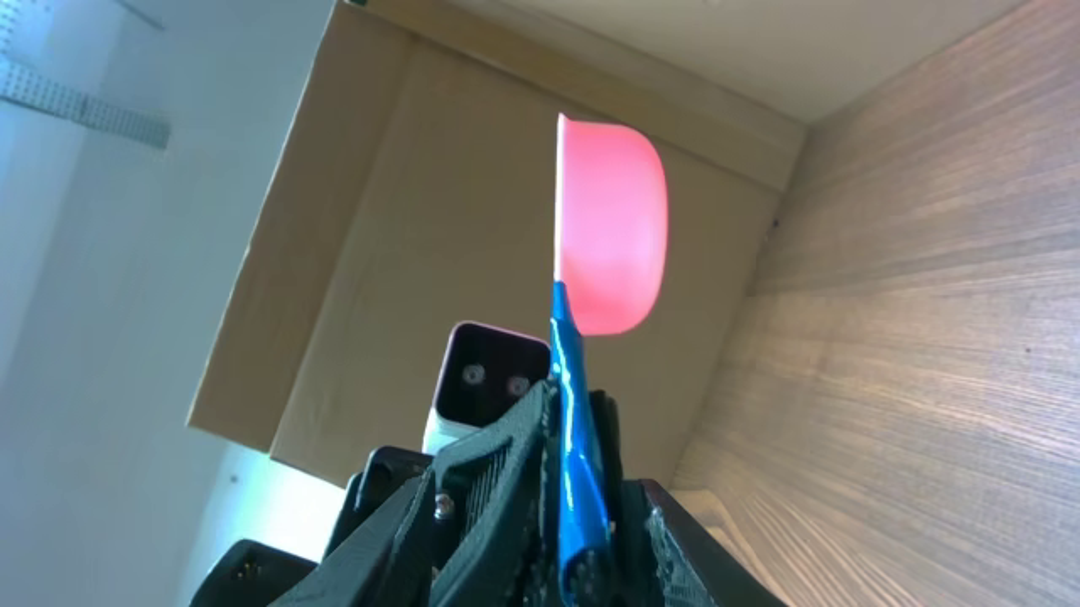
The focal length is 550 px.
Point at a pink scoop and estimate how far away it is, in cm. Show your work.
Pixel: (613, 191)
Opposite edges: (555, 224), (665, 227)
Size in pixels = √((665 − 555)² + (227 − 224)²) = 110 px
Actual size ≈ 3.1 cm
Distance = focal length × actual size / size in pixels = 550 × 3.1 / 110 = 15.5 cm
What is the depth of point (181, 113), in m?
2.073
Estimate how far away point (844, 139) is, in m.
0.707
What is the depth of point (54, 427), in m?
2.067
